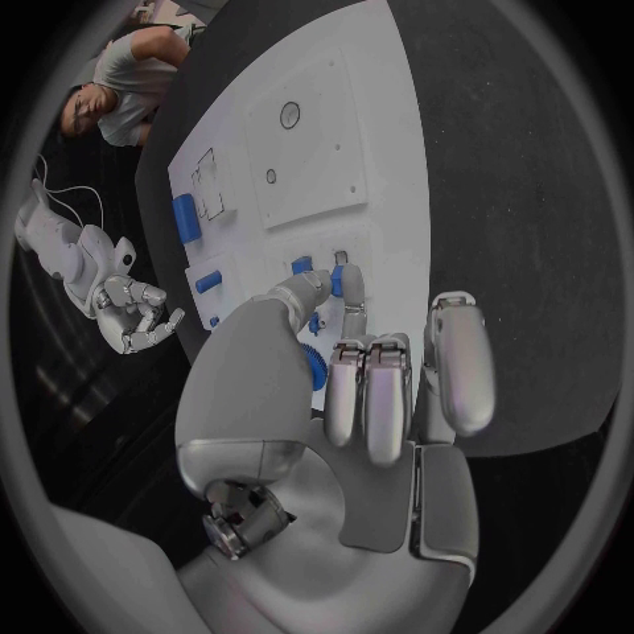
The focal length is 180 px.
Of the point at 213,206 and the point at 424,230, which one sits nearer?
the point at 424,230

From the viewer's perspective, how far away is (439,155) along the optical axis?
9.9cm

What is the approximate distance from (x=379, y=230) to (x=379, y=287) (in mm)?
40

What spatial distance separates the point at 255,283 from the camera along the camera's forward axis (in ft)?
0.72

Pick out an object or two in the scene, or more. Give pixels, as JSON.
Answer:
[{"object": "small blue peg", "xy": [337, 280]}]

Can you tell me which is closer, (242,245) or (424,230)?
(424,230)

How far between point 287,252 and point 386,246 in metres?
0.10

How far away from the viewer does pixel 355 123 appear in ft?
0.35

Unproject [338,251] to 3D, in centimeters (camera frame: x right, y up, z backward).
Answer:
(1.6, 4.5, -15.3)

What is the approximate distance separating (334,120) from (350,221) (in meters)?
0.07

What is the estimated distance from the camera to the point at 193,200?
0.697ft

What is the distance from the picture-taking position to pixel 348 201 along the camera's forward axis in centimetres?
13.3

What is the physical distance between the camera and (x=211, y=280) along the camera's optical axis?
0.21m

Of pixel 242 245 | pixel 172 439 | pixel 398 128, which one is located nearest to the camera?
pixel 398 128

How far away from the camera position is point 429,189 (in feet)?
0.37

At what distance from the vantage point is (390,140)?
0.351 feet

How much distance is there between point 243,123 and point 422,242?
0.20m

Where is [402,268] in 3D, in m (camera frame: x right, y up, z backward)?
(0.069, 0.032, -0.142)
